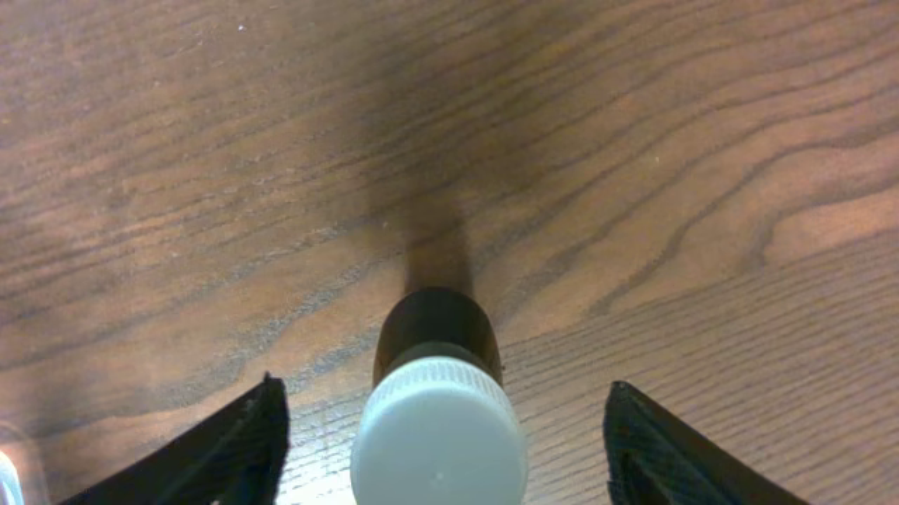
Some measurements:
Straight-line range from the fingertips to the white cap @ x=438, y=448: 2.2 centimeters.
